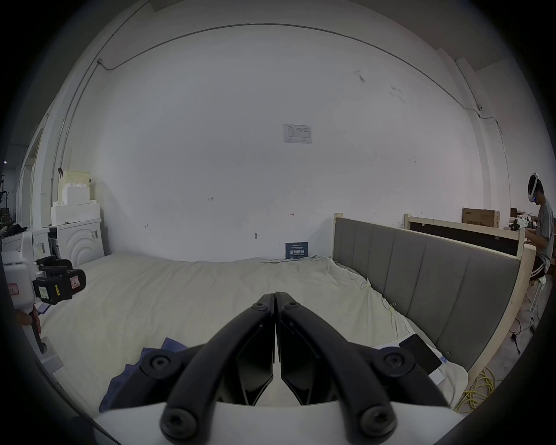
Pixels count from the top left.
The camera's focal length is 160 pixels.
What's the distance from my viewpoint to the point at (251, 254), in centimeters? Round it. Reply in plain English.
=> The camera is separated from the point at (251, 254) by 124cm.
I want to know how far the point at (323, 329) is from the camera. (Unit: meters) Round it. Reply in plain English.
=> The point at (323, 329) is at a depth of 0.06m.
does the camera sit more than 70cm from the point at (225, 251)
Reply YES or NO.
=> YES
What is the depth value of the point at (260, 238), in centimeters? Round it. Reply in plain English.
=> The point at (260, 238) appears at a camera distance of 123cm.
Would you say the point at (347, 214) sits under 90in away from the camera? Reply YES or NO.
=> YES
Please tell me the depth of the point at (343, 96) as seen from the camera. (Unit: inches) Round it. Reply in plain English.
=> From the lens, the point at (343, 96) is about 45in away.
